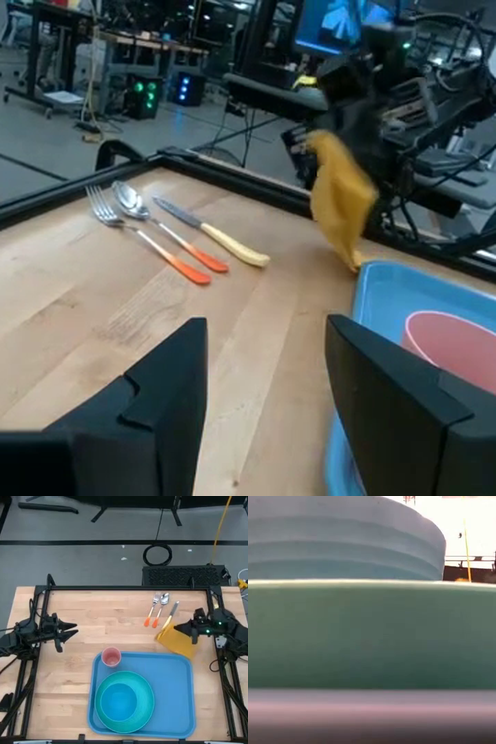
- Project the fingertip-to-fork located at [138, 230] vector onto the approach axis: how long is it?
[a] 89 centimeters
[b] 41 centimeters
[c] 19 centimeters
- b
- Is the fork located at [138, 230] on the gripper's right or left side?
[a] left
[b] right
- a
